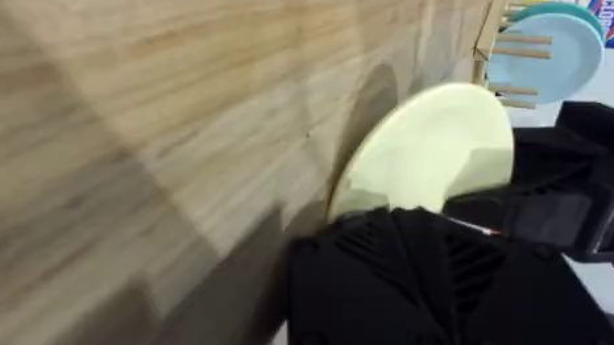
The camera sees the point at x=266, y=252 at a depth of 5.5in.
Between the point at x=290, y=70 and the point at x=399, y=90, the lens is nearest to the point at x=290, y=70.
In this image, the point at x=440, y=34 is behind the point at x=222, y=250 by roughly 8.2in.
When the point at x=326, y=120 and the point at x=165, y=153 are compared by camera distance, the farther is the point at x=326, y=120.
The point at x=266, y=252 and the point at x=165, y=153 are 2.3in apart.
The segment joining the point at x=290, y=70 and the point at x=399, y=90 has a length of 5.3in.
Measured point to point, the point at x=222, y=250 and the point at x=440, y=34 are 10.2in apart.
